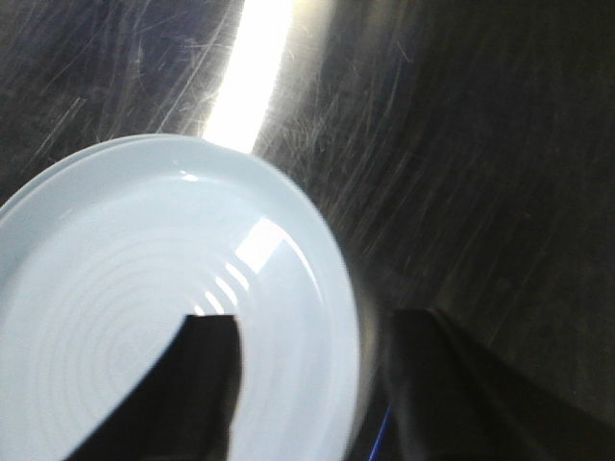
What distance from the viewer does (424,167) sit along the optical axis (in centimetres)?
21.5

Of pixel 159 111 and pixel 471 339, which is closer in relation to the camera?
pixel 471 339

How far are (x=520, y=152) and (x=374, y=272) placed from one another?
0.081 metres

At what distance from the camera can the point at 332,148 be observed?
0.227 metres

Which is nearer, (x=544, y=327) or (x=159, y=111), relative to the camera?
(x=544, y=327)

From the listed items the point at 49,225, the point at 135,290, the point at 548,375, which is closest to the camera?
the point at 548,375

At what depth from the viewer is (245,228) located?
0.224 meters

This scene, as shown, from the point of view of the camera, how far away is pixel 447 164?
8.41 inches

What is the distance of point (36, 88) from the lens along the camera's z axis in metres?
0.286

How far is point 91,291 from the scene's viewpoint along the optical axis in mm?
229

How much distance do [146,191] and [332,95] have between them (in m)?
0.105

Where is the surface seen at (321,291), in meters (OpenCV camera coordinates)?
(0.005, 0.034, 0.204)

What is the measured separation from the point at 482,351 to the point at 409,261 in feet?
0.363

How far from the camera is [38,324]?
0.229 metres

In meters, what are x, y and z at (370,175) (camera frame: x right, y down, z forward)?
(0.028, -0.017, 0.219)

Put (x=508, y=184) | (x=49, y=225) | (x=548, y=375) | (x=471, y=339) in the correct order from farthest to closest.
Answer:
(x=49, y=225) → (x=508, y=184) → (x=548, y=375) → (x=471, y=339)

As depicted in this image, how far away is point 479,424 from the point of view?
73mm

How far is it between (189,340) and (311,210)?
0.398 ft

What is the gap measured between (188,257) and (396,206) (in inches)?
3.90

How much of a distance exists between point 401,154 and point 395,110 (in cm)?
2.3

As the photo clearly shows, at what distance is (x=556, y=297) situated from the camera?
0.612 ft

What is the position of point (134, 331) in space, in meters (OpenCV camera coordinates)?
(-0.079, 0.055, 0.218)

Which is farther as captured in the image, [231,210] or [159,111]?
[159,111]
